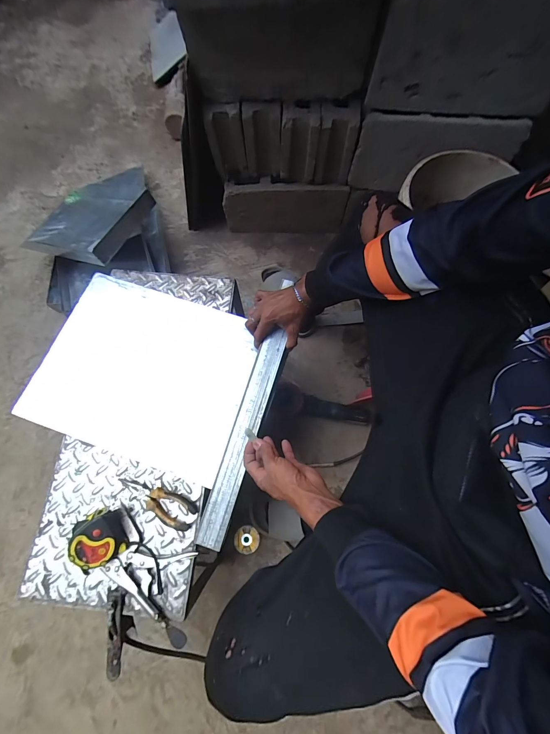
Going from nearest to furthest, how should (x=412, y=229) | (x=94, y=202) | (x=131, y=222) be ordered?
(x=412, y=229) < (x=131, y=222) < (x=94, y=202)

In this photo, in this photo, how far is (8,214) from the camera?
3.829ft

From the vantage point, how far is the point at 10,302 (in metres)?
1.068

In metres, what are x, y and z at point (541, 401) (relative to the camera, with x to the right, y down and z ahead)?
(0.257, 0.034, 0.294)

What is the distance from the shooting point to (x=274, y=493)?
452 millimetres

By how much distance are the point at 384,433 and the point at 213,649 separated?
0.344 metres

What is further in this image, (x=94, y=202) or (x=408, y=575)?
(x=94, y=202)

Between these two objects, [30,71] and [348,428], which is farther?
[30,71]

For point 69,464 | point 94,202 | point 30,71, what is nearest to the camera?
point 69,464

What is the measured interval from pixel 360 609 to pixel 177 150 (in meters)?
1.593

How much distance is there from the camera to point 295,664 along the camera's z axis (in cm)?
33.3

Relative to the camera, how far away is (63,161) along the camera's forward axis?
1.254m

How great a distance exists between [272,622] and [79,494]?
1.429 feet

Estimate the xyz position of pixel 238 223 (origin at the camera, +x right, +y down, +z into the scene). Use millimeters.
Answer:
(-129, -513, 1093)

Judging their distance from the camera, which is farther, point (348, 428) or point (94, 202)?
point (94, 202)

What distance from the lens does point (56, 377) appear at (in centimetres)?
66.0

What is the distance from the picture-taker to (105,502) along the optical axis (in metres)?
0.579

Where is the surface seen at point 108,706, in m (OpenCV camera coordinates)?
(-0.394, 0.806, 0.723)

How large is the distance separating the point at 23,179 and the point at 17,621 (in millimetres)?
1504

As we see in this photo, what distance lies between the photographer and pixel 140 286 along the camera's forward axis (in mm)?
718

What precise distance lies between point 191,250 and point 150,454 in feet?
2.637

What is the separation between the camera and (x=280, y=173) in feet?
3.054

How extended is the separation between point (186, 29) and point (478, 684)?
3.512ft
